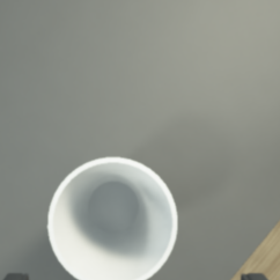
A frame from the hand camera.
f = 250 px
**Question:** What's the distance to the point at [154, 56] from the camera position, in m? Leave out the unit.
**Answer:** 0.310

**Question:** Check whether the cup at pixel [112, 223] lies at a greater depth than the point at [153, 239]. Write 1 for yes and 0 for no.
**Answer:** 1

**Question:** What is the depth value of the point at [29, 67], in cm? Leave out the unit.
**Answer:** 29.1

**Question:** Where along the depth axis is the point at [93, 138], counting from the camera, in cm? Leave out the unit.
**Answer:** 28.6

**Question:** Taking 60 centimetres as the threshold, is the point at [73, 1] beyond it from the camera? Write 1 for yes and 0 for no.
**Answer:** 0

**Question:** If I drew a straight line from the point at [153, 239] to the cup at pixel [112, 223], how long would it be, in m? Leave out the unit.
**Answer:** 0.083

